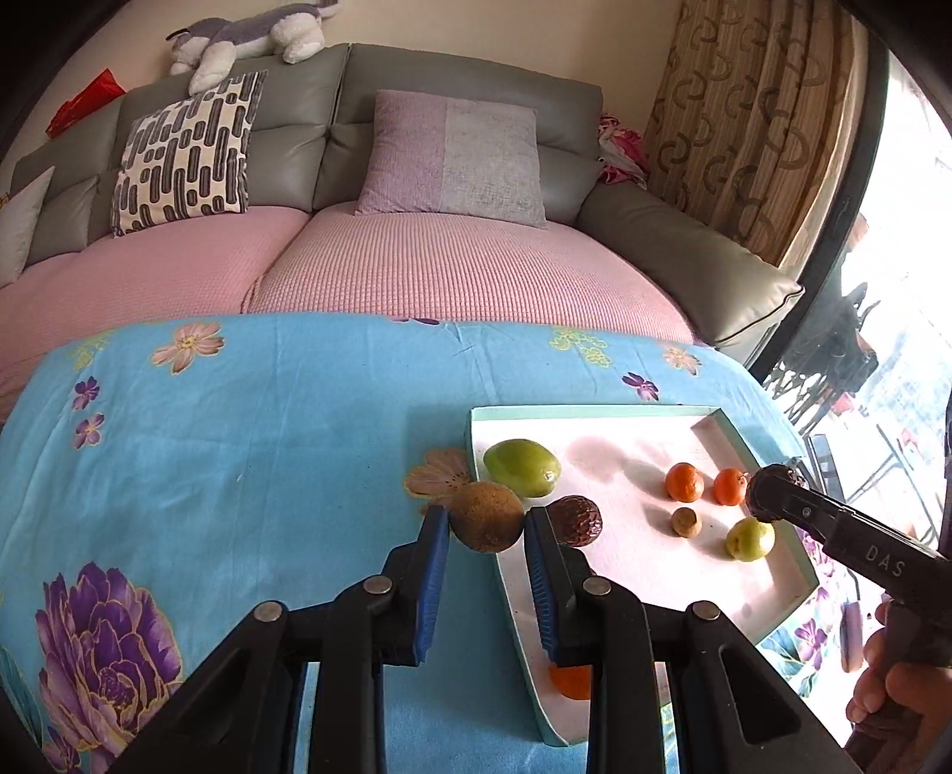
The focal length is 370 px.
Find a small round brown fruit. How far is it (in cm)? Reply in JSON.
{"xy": [485, 517], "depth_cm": 11.7}
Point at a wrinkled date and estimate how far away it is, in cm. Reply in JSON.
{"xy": [574, 521], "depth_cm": 21.5}
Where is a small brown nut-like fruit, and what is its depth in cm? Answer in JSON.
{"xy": [686, 521], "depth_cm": 24.2}
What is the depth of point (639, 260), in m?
0.709
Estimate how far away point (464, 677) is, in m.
0.163
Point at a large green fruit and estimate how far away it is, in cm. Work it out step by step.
Position in the image: (522, 468)
Endpoints: (490, 446), (554, 485)
Size in the image = sqrt((554 - 490)^2 + (485 - 446)^2) = 75 px
True size ≈ 5.1 cm
Depth = focal length * true size / size in the image = 370 * 5.1 / 75 = 25.2 cm
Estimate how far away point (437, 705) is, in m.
0.149
